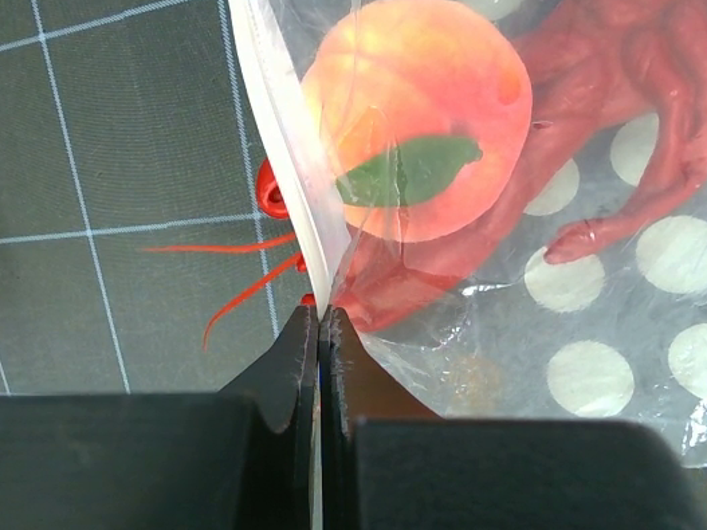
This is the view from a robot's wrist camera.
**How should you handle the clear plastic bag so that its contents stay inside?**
Grip it firmly by the top edge and keep the opening facing up as you lift it.

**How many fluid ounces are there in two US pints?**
Two US pints equal 32 US fluid ounces.

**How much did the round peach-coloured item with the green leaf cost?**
I can't tell its price from a photo.

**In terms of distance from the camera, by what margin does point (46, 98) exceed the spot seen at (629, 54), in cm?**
approx. 7.4 centimetres

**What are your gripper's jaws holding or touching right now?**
The white edge of a clear plastic bag

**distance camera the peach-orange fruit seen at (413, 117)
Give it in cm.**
approx. 21.2 centimetres

